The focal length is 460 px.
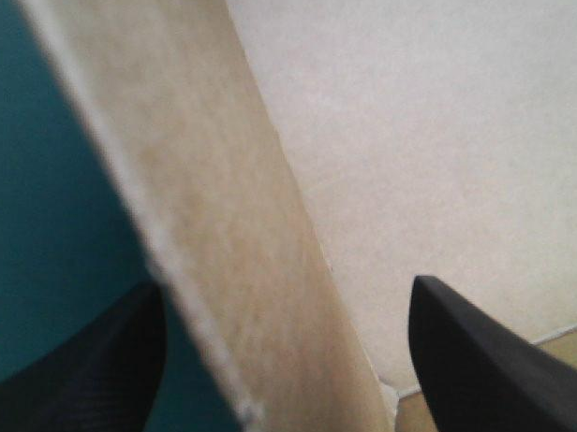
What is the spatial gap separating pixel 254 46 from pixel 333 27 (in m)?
0.027

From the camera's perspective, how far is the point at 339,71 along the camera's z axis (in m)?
0.157

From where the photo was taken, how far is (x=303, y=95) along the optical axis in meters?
0.159

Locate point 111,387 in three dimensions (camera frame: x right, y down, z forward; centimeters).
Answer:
(-3.3, 3.2, 8.8)

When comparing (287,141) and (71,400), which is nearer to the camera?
(71,400)

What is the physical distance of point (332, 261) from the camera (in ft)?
0.590

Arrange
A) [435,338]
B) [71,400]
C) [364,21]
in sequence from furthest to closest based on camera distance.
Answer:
[364,21] > [435,338] > [71,400]

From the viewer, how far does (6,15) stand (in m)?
0.138

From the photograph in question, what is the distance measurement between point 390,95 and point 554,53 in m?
0.059

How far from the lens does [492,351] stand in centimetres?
8.3

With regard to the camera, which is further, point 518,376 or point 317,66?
point 317,66

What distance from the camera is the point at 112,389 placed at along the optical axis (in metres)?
0.089

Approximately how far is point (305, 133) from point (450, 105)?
0.052 metres

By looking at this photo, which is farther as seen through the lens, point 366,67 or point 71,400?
point 366,67

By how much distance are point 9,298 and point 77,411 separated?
11.5cm

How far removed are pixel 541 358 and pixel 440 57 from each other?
11.1cm

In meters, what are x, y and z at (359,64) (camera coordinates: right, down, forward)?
(0.024, -0.052, 0.157)

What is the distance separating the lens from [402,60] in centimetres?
15.8

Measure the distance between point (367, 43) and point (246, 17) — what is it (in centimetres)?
4.1

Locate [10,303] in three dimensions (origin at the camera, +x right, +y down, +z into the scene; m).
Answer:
(-0.099, 0.031, 0.168)

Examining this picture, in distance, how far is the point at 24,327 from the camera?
172 mm

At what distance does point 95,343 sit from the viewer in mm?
87

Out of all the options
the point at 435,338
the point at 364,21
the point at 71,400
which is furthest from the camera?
the point at 364,21
